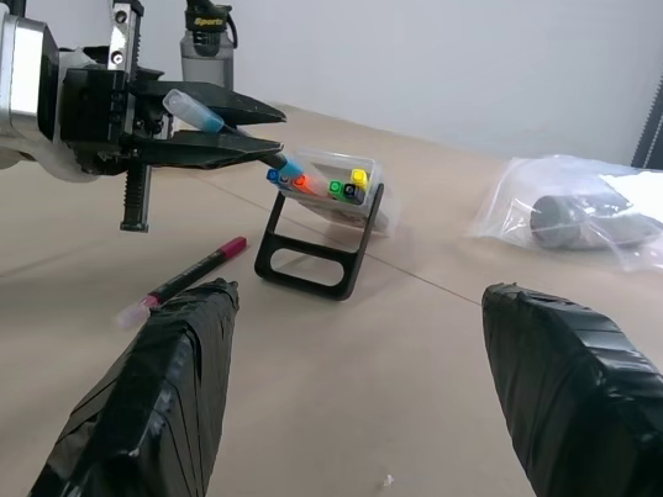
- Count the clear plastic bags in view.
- There is one clear plastic bag.
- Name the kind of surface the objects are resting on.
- A plain beige tabletop
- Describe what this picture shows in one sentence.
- A robot gripper holds a pen with a light blue end near a clear container of colourful markers, with a pink-ended marker lying nearby and a plastic bag holding something dark off to the right.
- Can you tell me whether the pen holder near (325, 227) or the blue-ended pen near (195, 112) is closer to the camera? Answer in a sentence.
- Of the pen holder near (325, 227) and the blue-ended pen near (195, 112), nearest the camera position is the blue-ended pen.
